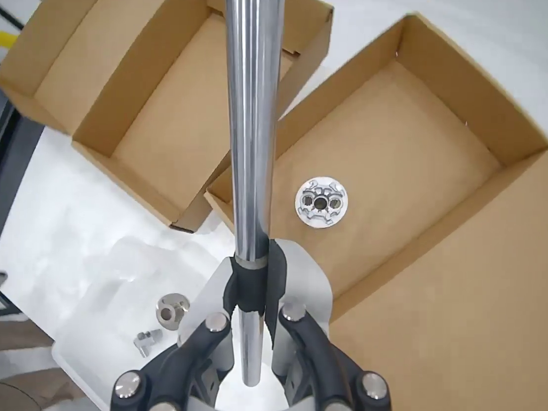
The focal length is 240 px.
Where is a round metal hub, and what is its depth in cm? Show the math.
Location: (320, 199)
Endpoints: (294, 202), (347, 202)
Size in pixels = 347 - 294 = 53 px
Actual size: about 6.1 cm
Depth = focal length * actual size / size in pixels = 240 * 6.1 / 53 = 27.6 cm
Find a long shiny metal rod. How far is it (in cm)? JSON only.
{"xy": [254, 11], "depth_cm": 6.6}
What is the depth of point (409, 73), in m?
0.307
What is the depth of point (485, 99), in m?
0.251
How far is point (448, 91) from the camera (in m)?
0.279
